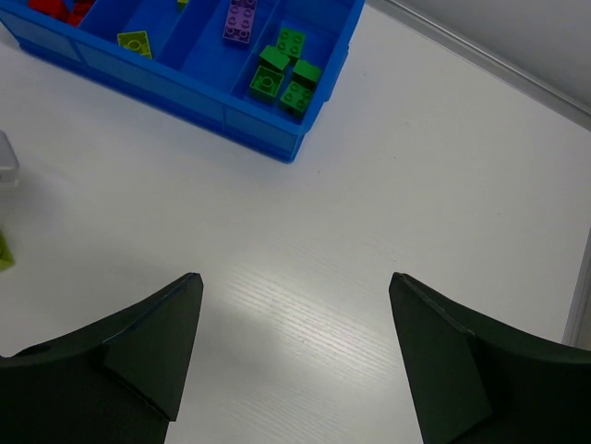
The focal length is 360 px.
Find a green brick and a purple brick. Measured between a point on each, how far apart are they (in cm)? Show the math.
Green brick: pixel (265, 85), depth ≈ 43.5 cm
Purple brick: pixel (241, 13), depth ≈ 43.9 cm
Gap in the image plane ≈ 9.5 cm
Depth gap = 43.9 - 43.5 = 0.4 cm
Distance = √(gap in the image plane² + depth gap²) = √(9.5² + 0.4²) = 9.5 cm
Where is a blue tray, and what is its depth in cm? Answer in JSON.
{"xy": [208, 67], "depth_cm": 43.6}
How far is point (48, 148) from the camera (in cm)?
38.9
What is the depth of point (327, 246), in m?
0.415
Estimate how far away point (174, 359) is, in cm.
11.5
